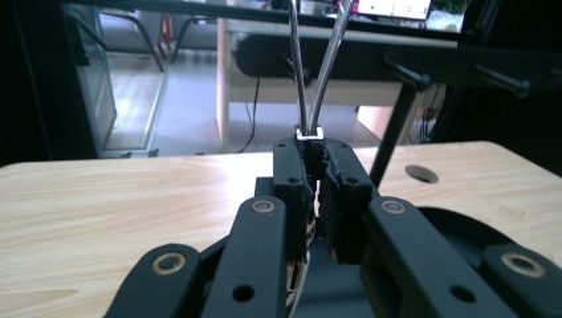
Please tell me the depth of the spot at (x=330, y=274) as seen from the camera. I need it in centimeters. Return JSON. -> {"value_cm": 25.4}
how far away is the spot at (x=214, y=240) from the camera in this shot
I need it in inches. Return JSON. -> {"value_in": 10.9}
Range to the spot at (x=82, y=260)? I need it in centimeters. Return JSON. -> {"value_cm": 24.1}
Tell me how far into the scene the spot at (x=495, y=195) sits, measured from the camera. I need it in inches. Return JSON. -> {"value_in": 16.1}
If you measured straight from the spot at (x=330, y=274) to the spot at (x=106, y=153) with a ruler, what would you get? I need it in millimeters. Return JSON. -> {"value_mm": 1595}
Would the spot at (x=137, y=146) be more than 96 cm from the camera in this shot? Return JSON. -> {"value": true}
